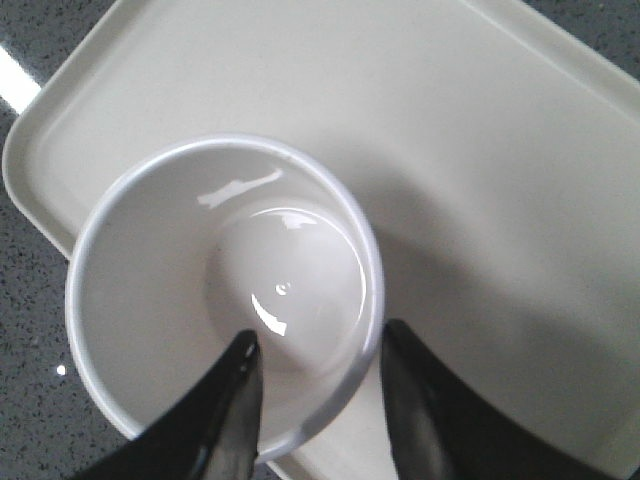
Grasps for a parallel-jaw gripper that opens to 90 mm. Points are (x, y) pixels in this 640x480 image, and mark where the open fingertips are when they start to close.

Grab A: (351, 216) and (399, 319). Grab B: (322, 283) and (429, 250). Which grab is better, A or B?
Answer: B

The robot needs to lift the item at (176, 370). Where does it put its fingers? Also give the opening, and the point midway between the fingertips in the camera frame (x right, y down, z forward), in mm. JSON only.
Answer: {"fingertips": [[268, 247], [373, 125]], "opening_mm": 55, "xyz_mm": [1, -14, 169]}

